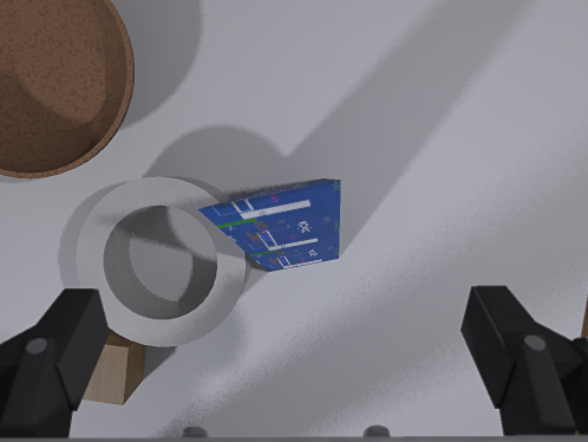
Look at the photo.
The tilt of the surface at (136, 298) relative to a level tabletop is 90°.
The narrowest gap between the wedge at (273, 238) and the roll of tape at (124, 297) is 0.7cm.
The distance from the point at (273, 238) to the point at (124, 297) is 13.8cm.
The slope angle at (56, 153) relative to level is 51°.
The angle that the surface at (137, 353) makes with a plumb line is 0°.
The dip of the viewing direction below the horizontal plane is 85°.
